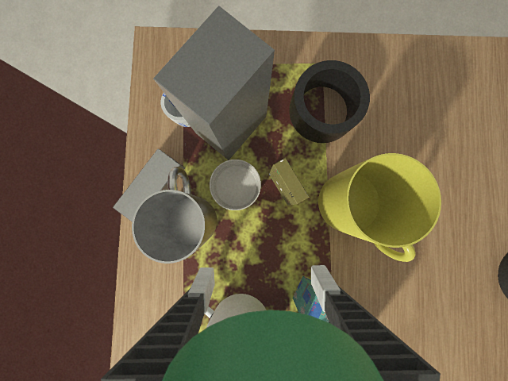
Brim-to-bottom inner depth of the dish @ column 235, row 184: 2.3 cm
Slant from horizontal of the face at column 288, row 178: 1 deg
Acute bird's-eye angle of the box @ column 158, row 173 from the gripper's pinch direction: 53 deg
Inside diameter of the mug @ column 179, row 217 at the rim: 7.4 cm
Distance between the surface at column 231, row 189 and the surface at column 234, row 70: 18.1 cm
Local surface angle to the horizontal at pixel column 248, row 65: 0 deg
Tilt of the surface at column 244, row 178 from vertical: 90 deg
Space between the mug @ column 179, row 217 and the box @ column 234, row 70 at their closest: 5.0 cm
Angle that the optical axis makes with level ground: 86 deg
